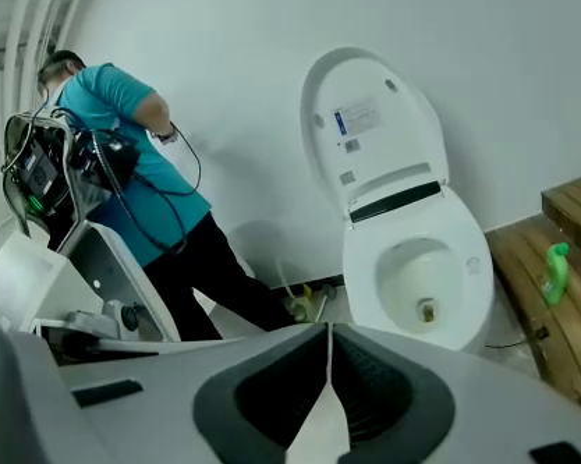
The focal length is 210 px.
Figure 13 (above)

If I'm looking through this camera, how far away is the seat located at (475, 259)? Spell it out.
Thirty-two centimetres.
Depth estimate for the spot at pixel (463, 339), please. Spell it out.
Twenty-five centimetres.
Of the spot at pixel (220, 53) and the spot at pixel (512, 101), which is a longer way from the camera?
The spot at pixel (220, 53).
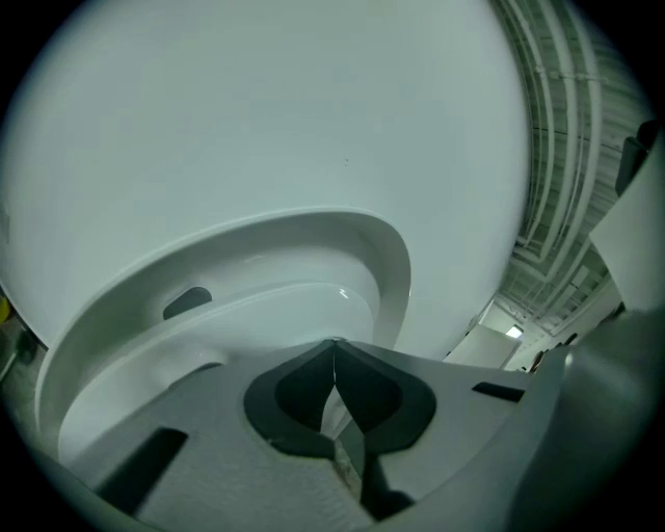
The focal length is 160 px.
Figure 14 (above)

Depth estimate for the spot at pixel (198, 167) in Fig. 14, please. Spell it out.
Twelve centimetres.
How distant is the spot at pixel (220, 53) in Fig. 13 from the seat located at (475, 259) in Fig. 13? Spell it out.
Ninety-nine centimetres.
